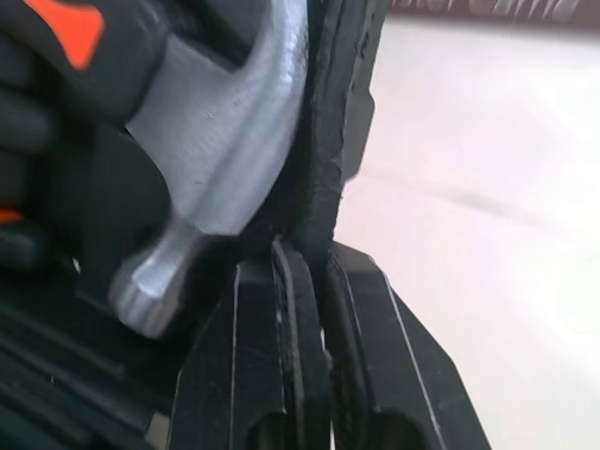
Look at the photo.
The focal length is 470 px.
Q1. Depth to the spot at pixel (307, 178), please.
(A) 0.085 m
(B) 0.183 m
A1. A

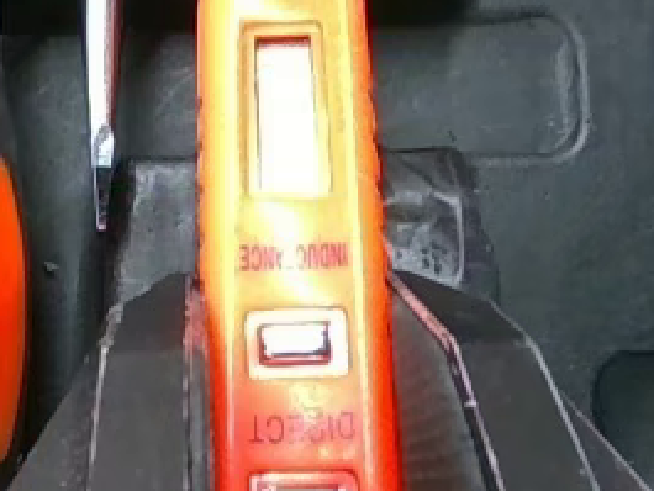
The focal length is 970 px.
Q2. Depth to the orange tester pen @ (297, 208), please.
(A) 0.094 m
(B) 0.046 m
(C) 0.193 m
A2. A

